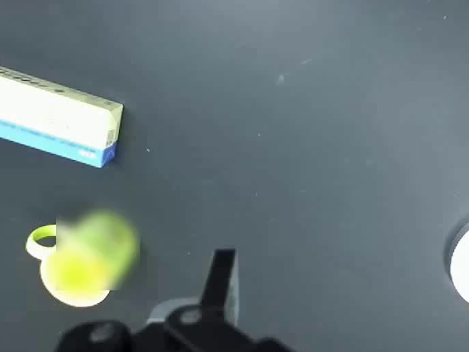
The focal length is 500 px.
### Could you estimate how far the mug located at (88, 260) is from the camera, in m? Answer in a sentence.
Relative to the camera, the mug located at (88, 260) sits at a depth of 0.600 m.

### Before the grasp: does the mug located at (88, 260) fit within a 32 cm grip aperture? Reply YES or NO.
YES

